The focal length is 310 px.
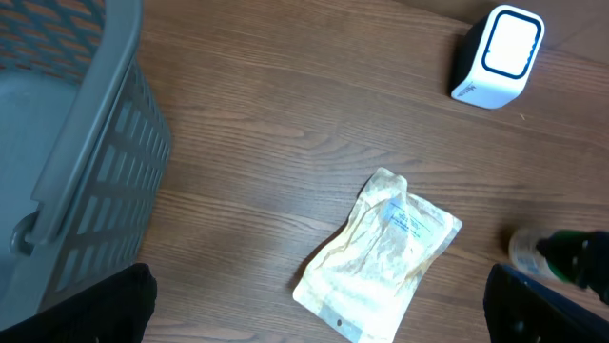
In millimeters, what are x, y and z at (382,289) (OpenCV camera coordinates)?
(102, 156, 413)

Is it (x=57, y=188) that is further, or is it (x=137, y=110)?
(x=137, y=110)

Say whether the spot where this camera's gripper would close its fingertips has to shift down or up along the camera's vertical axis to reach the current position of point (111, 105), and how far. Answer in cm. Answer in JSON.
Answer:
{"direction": "up", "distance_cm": 7.1}

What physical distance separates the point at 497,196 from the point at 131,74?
1.695 feet

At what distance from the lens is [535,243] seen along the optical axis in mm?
423

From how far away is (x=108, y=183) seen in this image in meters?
0.23

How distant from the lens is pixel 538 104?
522 millimetres

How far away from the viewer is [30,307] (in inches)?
6.26

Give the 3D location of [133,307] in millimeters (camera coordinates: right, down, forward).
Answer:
(-49, 38, 87)

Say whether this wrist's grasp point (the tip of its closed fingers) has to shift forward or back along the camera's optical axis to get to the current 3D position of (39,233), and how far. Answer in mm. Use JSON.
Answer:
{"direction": "forward", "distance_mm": 54}

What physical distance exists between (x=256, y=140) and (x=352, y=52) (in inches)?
8.14

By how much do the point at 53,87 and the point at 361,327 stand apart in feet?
1.66

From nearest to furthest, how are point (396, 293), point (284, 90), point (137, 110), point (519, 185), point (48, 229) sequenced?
1. point (48, 229)
2. point (137, 110)
3. point (396, 293)
4. point (284, 90)
5. point (519, 185)

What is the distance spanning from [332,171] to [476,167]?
23.5 centimetres

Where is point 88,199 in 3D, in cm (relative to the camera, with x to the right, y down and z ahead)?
(-14.6, 1.8, 20.5)

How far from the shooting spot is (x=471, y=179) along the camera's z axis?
0.48m

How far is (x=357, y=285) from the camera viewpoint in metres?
0.41

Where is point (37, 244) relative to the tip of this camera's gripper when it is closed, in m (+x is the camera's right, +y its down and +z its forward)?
(-0.132, 0.002, 0.056)

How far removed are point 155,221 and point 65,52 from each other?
0.22 meters

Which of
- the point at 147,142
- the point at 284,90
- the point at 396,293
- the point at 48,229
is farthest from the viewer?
the point at 284,90

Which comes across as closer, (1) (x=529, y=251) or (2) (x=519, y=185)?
(1) (x=529, y=251)

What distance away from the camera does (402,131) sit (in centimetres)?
47.9

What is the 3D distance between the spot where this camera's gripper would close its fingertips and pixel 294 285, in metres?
0.35

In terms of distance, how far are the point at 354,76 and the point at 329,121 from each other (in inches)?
3.31

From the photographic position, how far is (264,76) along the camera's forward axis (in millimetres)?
459

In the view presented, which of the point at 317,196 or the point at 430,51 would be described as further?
the point at 430,51

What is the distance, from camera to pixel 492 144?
49.9 centimetres
